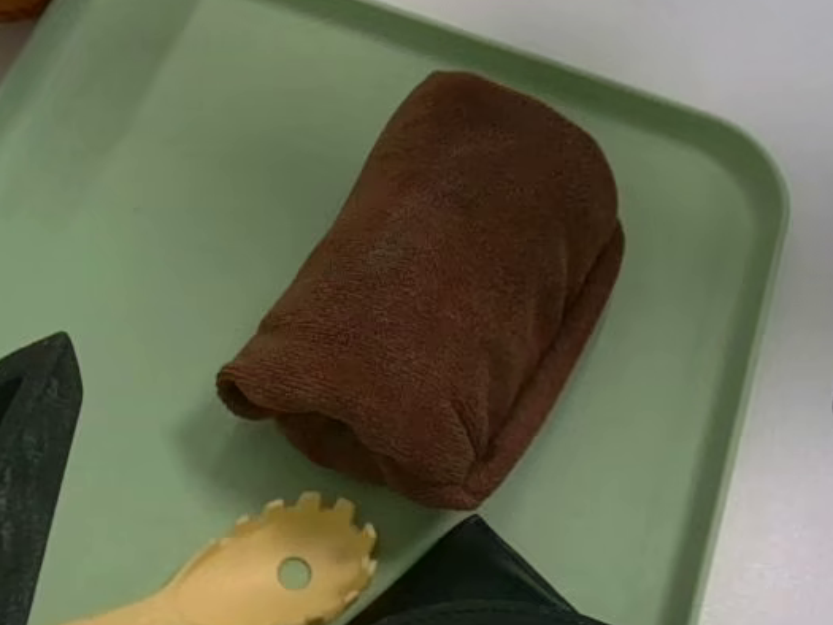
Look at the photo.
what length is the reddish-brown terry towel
Roughly 0.124 metres.

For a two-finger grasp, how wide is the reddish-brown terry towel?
Roughly 0.083 metres.

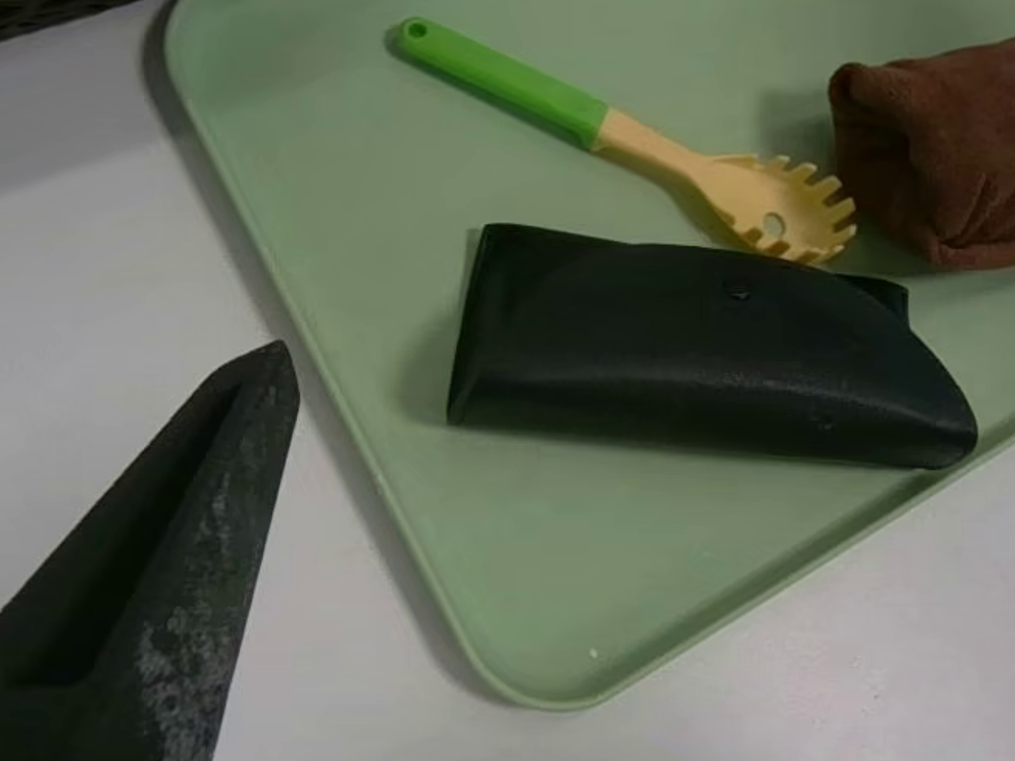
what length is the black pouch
Roughly 0.163 metres.

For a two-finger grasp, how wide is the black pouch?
Roughly 0.067 metres.

